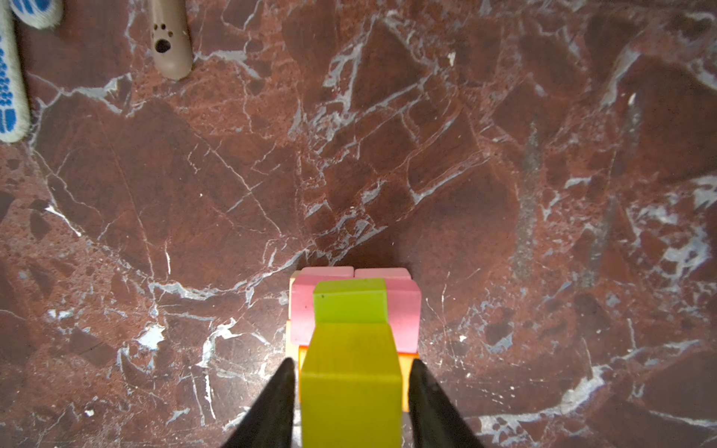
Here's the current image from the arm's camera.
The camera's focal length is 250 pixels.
distance camera the lime cube at (349, 301)
In cm, please.
It's about 10.1 cm away.
How far does the camera sit from the surface at (197, 257)? In cm, please.
About 16.4 cm from the camera.
What's the distance from my viewpoint to the yellow cube at (351, 384)? In cm, please.
Roughly 7.4 cm.
How far off is the surface at (469, 31) from whoever took this picture? In cm, please.
The camera is 14.0 cm from the surface at (469, 31).
Checking: how far is the surface at (582, 98) from my camera right now? In cm, please.
Close to 14.2 cm.
distance from camera to the surface at (629, 274)? In cm, please.
The camera is 15.3 cm from the surface at (629, 274).
The surface at (571, 234) closer than 6.4 cm to the lens?
No
From the viewpoint of this shot, is the surface at (567, 341) under 40 cm away?
Yes
